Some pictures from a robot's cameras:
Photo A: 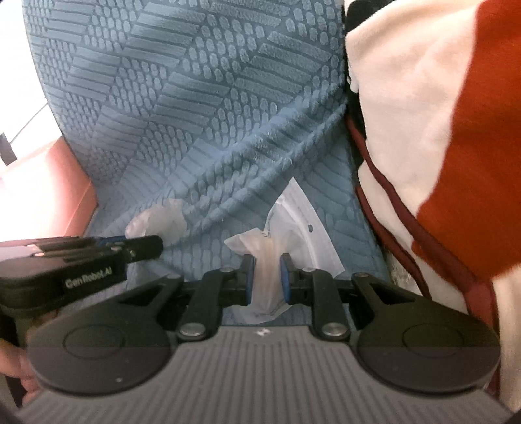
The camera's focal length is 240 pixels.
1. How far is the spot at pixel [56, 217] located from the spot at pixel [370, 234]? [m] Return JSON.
{"result_m": 0.36}
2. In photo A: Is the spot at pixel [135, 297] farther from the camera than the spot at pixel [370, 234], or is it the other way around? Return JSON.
{"result": "spot at pixel [370, 234]"}
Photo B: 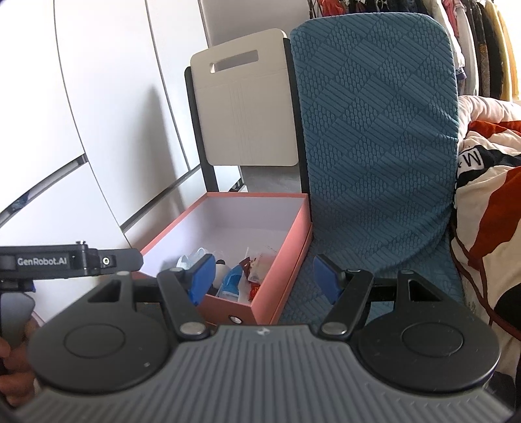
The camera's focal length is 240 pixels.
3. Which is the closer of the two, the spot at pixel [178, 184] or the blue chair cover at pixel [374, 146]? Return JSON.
{"result": "blue chair cover at pixel [374, 146]"}
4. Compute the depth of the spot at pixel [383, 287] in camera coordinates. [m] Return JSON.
{"result_m": 0.08}
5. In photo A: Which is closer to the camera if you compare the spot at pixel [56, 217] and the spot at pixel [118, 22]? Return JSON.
{"result": "spot at pixel [118, 22]"}
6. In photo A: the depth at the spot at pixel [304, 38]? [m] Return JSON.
{"result_m": 0.19}
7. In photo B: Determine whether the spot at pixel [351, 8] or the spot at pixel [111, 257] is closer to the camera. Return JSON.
{"result": "spot at pixel [111, 257]"}
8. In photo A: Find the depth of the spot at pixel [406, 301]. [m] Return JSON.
{"result_m": 0.07}
